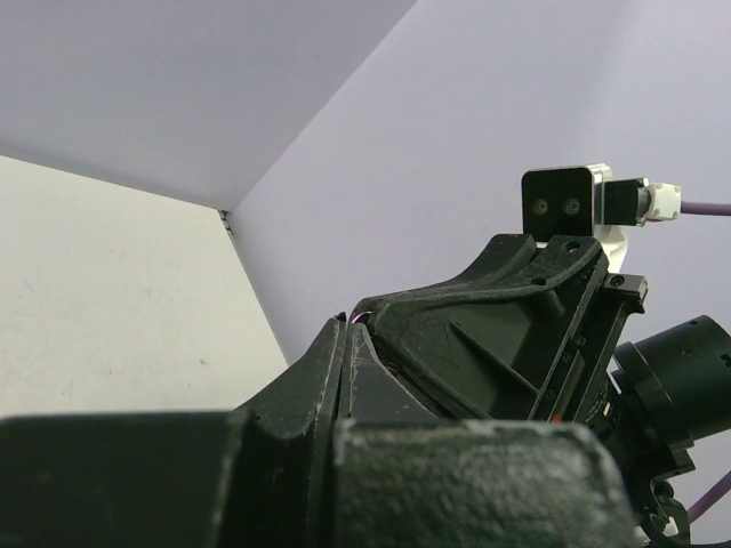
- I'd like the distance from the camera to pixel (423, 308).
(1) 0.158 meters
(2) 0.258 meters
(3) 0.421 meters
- (1)
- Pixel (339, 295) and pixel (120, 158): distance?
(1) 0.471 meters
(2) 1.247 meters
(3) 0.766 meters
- (1)
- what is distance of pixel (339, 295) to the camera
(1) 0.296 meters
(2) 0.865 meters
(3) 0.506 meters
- (2)
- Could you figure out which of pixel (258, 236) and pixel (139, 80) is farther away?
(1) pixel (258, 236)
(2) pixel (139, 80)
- (1)
